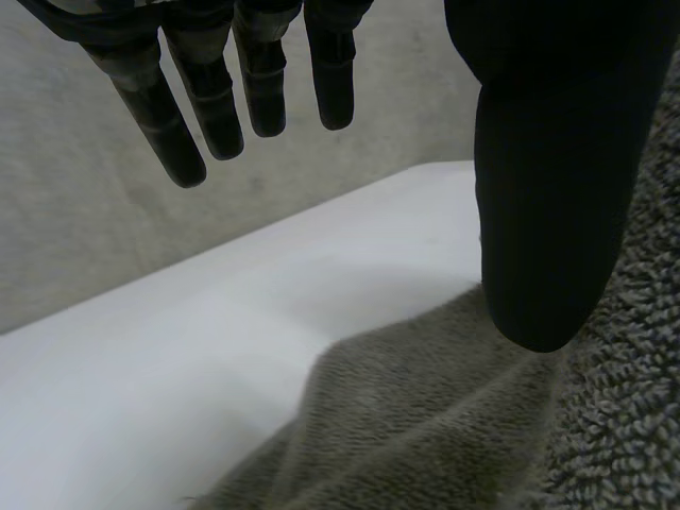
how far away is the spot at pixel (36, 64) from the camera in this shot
approximately 48.6 cm

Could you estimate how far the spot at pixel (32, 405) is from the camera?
approximately 33.3 cm

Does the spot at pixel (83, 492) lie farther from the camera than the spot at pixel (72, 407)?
no

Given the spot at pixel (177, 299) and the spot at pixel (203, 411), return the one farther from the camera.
the spot at pixel (177, 299)

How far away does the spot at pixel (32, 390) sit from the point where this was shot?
approximately 35.6 cm

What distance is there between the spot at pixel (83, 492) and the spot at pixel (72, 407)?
approximately 10.9 cm

